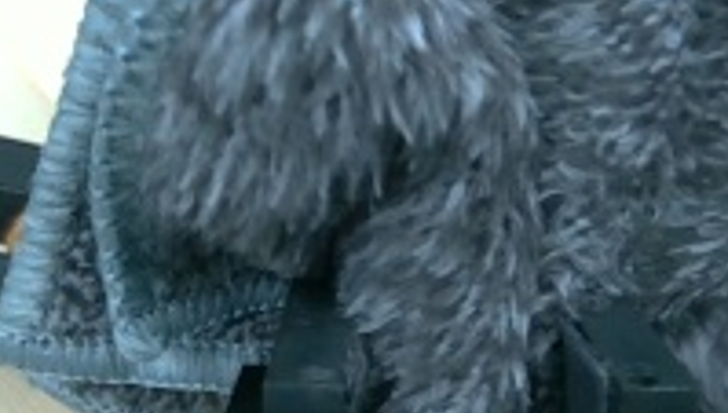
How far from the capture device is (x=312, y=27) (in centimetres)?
7.5

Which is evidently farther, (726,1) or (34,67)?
(34,67)

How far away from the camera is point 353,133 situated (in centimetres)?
7.8

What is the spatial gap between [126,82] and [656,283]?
61 mm

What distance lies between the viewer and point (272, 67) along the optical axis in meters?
0.08

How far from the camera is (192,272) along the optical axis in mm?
87

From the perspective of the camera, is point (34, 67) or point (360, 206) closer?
point (360, 206)

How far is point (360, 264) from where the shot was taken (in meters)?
0.08

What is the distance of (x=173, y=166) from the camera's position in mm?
79

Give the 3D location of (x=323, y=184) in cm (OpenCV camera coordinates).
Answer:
(-0.4, -0.2, 8.0)

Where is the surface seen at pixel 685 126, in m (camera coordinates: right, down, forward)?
(0.035, -0.009, 0.087)

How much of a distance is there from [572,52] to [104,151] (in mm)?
48

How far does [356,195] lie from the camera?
81 mm

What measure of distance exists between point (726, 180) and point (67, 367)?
7.6cm

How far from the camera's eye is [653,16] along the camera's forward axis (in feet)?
0.27
